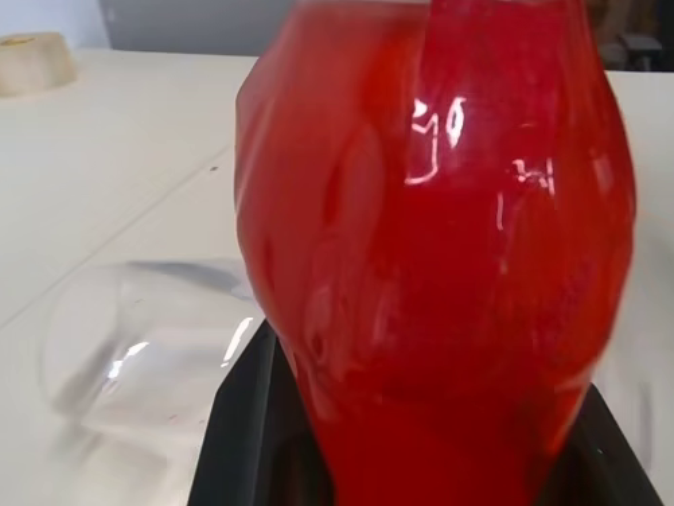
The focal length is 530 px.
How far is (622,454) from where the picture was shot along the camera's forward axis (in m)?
0.06

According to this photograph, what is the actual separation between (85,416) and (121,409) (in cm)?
1.4

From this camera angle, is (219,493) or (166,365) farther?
(166,365)

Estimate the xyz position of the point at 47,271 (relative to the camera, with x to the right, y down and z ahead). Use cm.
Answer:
(-16.2, 1.0, 29.7)

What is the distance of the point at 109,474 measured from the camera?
0.19 metres

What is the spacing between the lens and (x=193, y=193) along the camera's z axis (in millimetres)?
361

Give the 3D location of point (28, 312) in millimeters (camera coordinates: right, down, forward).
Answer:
(-155, 30, 266)

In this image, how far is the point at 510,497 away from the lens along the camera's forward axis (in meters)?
0.06

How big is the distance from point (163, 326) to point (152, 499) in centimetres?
7.9

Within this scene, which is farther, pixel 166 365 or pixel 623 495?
pixel 166 365

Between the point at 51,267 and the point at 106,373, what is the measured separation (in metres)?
0.11

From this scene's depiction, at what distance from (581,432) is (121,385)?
201 millimetres

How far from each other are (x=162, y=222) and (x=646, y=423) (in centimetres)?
27.4

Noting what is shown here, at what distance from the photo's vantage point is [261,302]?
6.8cm

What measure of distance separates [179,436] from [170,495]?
0.88 inches

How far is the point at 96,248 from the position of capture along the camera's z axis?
12.33 inches

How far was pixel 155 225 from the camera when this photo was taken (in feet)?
1.08

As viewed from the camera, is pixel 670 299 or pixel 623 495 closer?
pixel 623 495

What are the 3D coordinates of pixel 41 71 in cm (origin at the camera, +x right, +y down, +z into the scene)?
(-32.2, -19.7, 56.5)

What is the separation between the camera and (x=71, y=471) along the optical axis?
0.637 ft

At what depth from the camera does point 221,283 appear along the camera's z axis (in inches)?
10.40
